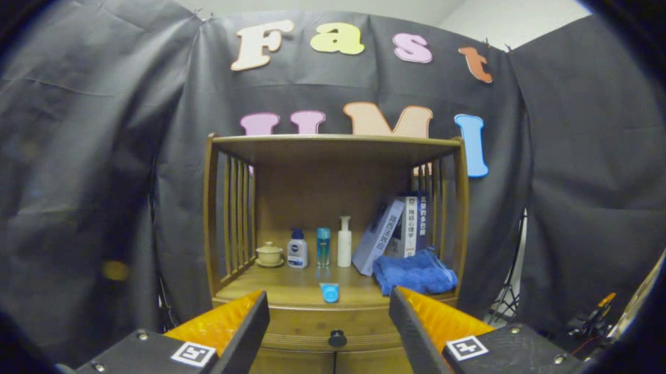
Would you say the spot at pixel (165,152) or the small cap at pixel (329,292) is farther from the camera?
Answer:
The spot at pixel (165,152) is deeper.
Between the spot at pixel (236,240) and the towel, what's closest to the camera?
Answer:
the towel
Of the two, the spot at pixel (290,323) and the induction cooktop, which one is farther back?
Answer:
I'd need a view that shows the induction cooktop, and this one doesn't.
Give the pixel coordinates of the lidded cup.
Answer:
(269,254)
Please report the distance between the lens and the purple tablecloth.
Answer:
This photo doesn't show any purple tablecloth.
